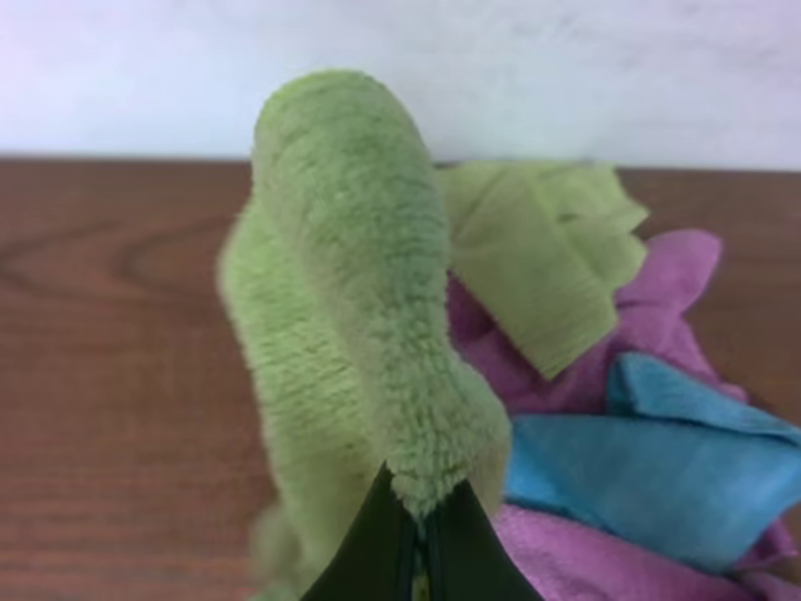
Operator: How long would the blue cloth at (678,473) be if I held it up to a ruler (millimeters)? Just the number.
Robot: 175
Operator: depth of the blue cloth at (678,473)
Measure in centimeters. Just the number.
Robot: 35.8
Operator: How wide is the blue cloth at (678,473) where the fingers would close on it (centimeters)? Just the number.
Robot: 11.9
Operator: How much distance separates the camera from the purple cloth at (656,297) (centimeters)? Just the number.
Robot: 42.8
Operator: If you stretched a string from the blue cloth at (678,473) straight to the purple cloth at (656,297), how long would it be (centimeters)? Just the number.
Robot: 13.7
